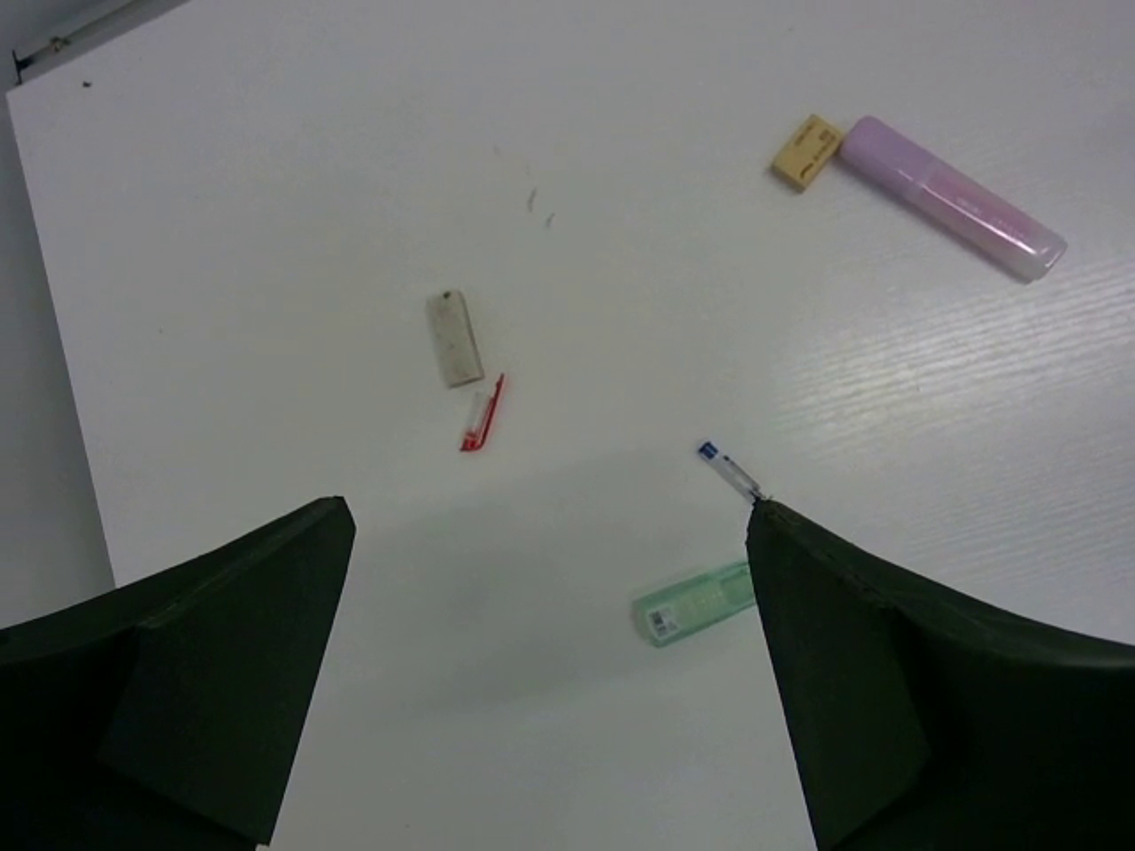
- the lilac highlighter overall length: 12cm.
